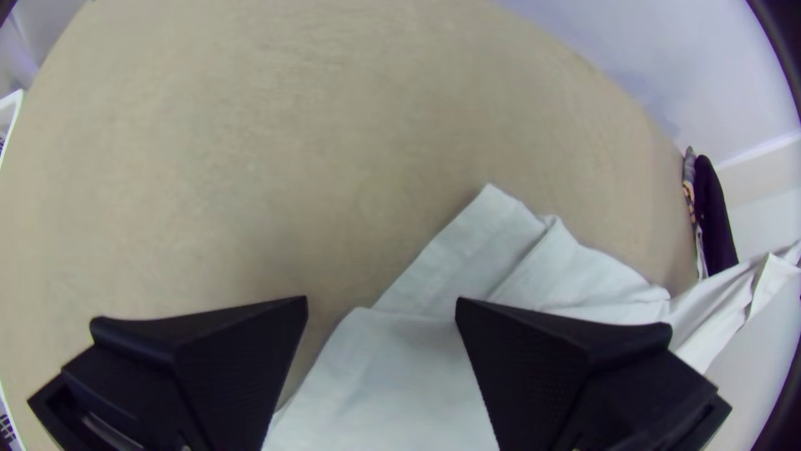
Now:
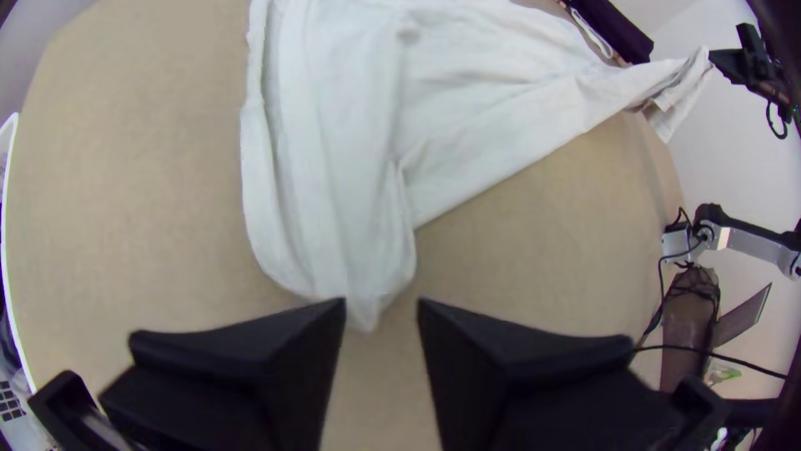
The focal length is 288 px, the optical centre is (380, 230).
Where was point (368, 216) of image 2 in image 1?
out of view
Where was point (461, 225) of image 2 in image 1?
out of view
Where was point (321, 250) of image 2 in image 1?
out of view
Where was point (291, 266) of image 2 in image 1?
out of view
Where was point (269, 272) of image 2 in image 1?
out of view
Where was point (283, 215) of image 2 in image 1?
out of view
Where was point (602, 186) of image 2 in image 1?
out of view
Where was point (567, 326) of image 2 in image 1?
out of view
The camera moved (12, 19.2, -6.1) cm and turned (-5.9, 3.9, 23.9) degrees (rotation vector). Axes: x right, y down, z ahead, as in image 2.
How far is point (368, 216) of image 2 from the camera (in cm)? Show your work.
Match in image 1: out of view, so can't triangulate
Estimated depth ≈ 18.2 cm
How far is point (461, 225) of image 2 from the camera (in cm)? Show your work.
Match in image 1: out of view, so can't triangulate
Estimated depth ≈ 22.0 cm
